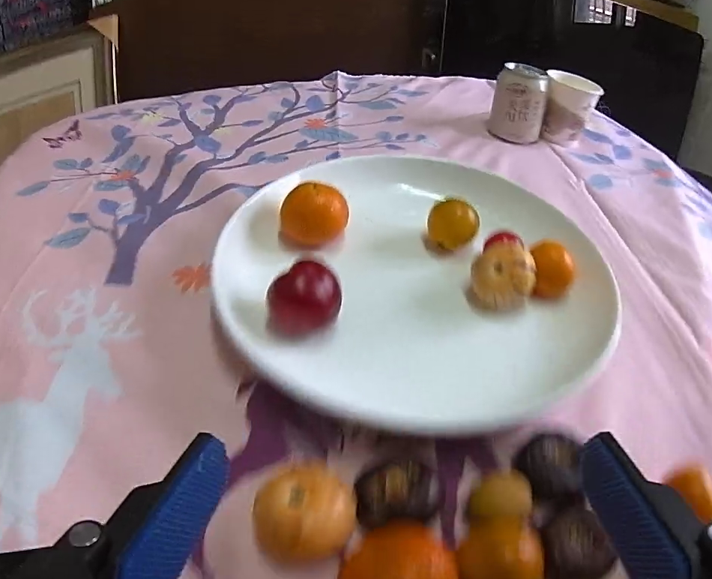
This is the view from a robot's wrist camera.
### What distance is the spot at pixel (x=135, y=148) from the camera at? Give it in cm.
It's 46.8 centimetres away.

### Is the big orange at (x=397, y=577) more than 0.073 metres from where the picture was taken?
yep

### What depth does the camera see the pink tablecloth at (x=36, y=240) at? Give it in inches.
The camera is 13.2 inches from the pink tablecloth at (x=36, y=240).

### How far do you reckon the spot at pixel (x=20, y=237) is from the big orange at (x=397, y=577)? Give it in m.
Best guess: 0.405 metres.

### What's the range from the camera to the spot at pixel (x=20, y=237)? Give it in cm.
Roughly 33.7 centimetres from the viewpoint.

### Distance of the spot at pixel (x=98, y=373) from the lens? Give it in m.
That's 0.239 metres.

